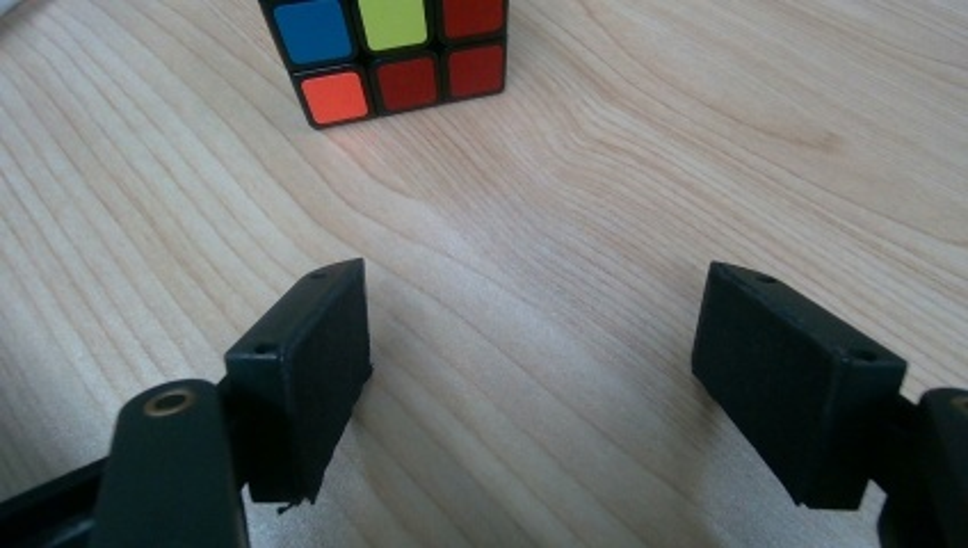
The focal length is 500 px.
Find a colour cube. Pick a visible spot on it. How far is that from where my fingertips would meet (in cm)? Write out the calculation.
Where the fingertips would meet: pixel (522, 302), depth ≈ 11.2 cm
Colour cube: pixel (384, 58), depth ≈ 12.0 cm
Ahead = object depth - fingertip depth = 12.0 - 11.2 = 0.8 cm
Right of the fingertips ≈ -3.3 cm
Down from the fingertips ≈ -5.9 cm
Straight-line distance = sqrt(ahead^2 + right^2 + down^2) = sqrt(0.8^2 + (-3.3)^2 + (-5.9)^2) = 6.8 cm
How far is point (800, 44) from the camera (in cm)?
15.4
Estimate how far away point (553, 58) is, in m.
0.151
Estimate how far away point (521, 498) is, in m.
0.091
